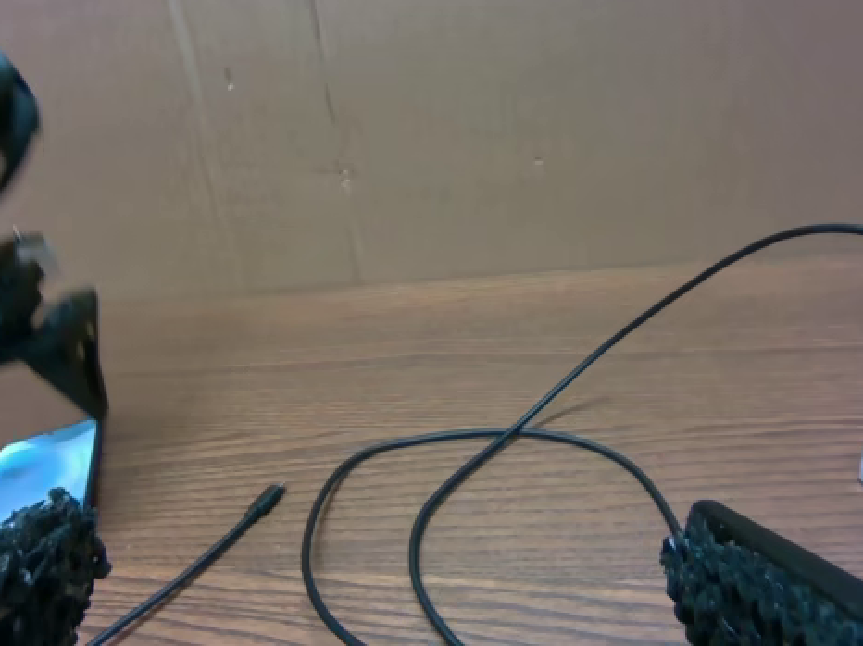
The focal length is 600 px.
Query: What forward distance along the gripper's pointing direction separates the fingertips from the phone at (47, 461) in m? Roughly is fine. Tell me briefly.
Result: About 0.27 metres.
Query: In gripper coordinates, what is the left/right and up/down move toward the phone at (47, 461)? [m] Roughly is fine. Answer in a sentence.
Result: You'd move 0.25 metres left and 0.20 metres down.
